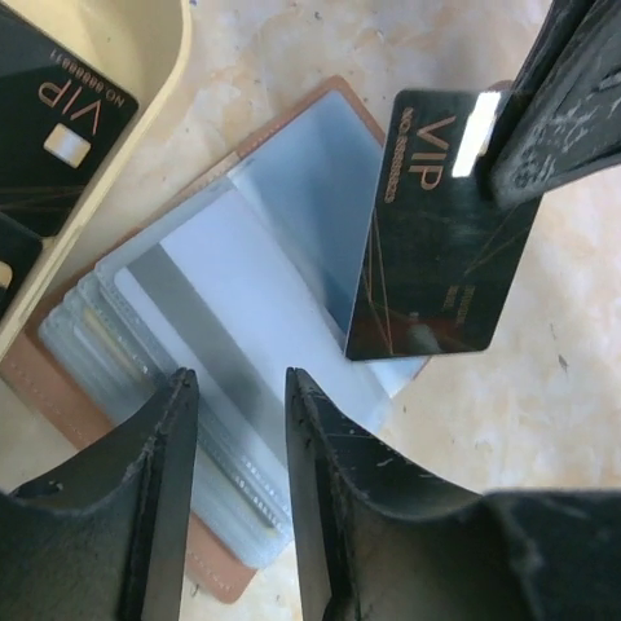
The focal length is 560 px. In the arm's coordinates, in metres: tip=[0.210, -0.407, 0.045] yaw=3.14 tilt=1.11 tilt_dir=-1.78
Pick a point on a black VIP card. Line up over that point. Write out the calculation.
Black VIP card: pixel (445, 245)
Where the gripper would land: (229, 385)
Gap right in the picture: about 0.056 m
Gap up in the picture: about 0.040 m
Picture right, in the arm's axes = (cos(yaw), sin(yaw)) = (cos(3.14), sin(3.14)) = (-1.000, 0.002)
Picture up, in the arm's axes = (-sin(yaw), cos(yaw)) = (-0.002, -1.000)
Move = gap right * picture right + gap up * picture up = 0.056 * (-1.000, 0.002) + 0.040 * (-0.002, -1.000) = (-0.056, -0.040) m
Goal = tip + move = (0.210, -0.407) + (-0.056, -0.040) = (0.154, -0.447) m
Distance to move = sqrt((-0.056)^2 + (-0.040)^2) = 0.069 m
Already lined up (within 0.02 m)? 0.069 >= 0.02, so no
